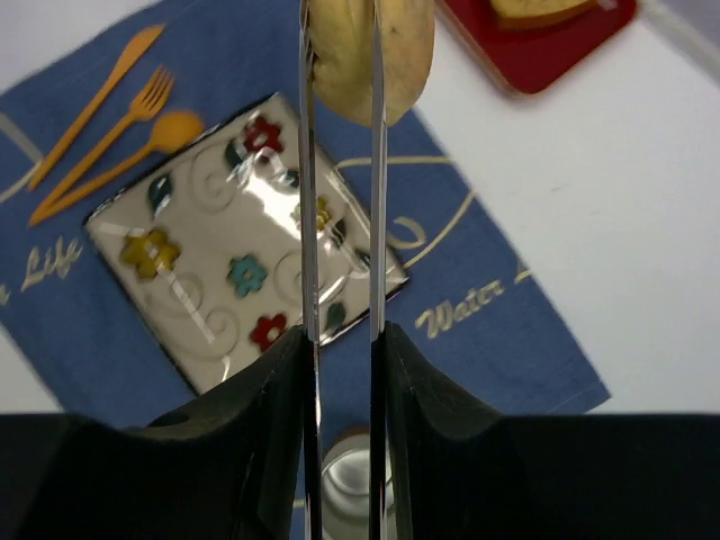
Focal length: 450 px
**Question:** Could you estimate how far the surface at (64, 324) is from the camera? Tell me briefly.
**Answer:** Maybe 391 millimetres.

**Question:** What's the distance to the surface at (273, 222) from the camera position? Tell me briefly.
**Answer:** I'd say 400 millimetres.

**Question:** How far does the camera sit from the surface at (519, 351)? Tell me briefly.
**Answer:** Looks like 410 millimetres.

